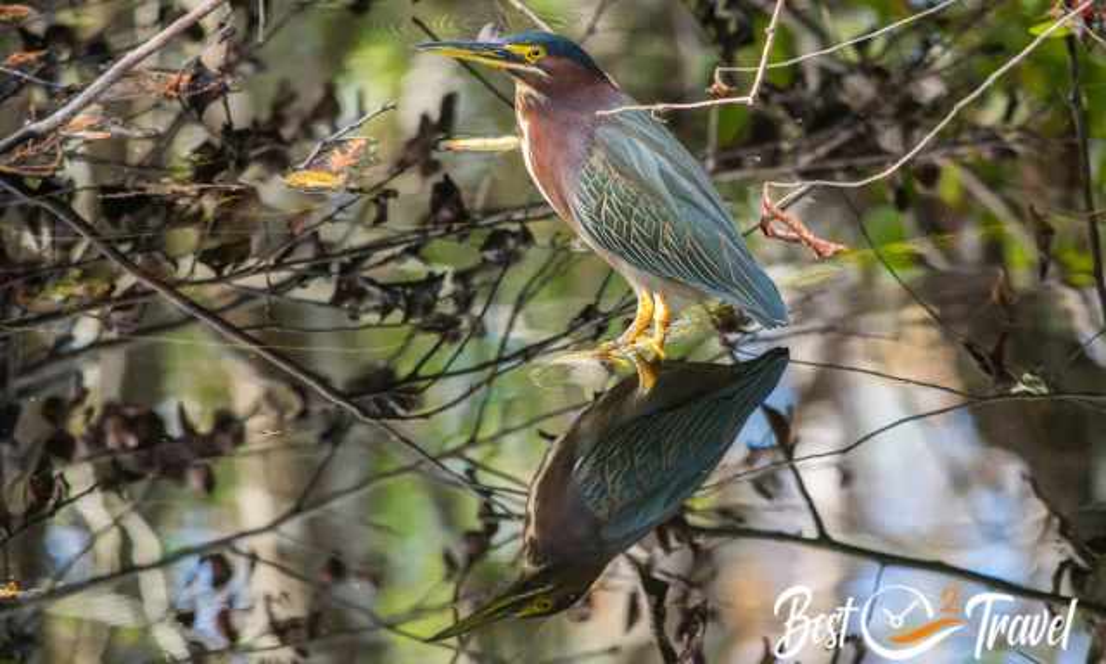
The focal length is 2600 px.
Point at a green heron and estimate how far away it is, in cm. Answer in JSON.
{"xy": [622, 184], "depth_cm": 194.1}
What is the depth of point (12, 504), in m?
1.756
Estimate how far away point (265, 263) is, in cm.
222.3
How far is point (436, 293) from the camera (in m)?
2.172
